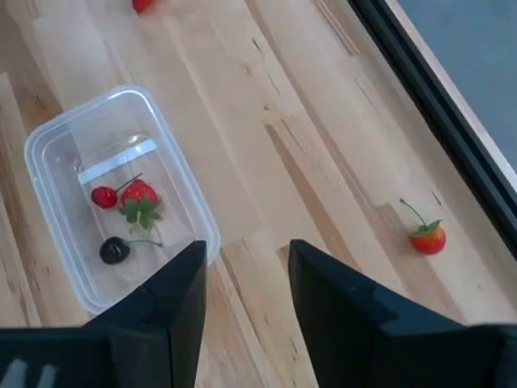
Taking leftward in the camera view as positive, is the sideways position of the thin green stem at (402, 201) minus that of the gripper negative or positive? negative
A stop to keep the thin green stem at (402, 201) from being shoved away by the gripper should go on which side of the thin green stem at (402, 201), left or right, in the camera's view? right
